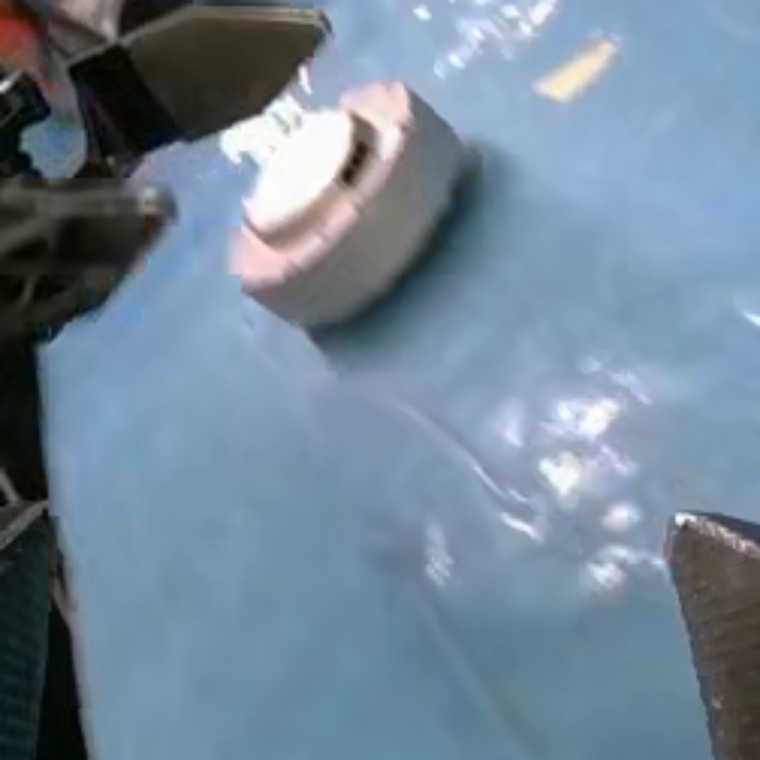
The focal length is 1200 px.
gripper aperture needed for the motor housing seen at column 342, row 203? [inches] Just the number.
Answer: 3.4
what depth is the motor housing seen at column 342, row 203 at
[inches] Just the number.
Answer: 15.6
